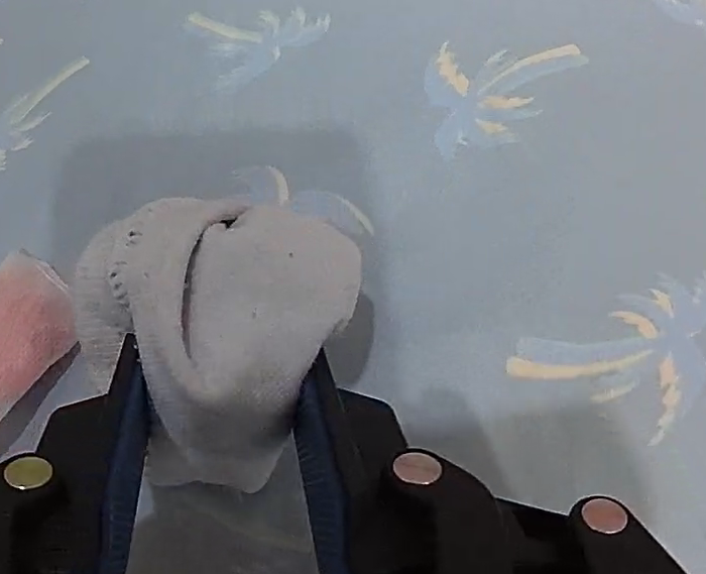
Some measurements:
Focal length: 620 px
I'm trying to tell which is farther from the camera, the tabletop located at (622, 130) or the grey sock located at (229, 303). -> tabletop
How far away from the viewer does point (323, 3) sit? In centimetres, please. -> 19.7
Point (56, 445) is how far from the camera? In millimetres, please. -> 82
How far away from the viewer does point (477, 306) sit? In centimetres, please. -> 14.5
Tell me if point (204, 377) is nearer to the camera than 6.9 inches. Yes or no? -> Yes
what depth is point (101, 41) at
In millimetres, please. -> 206
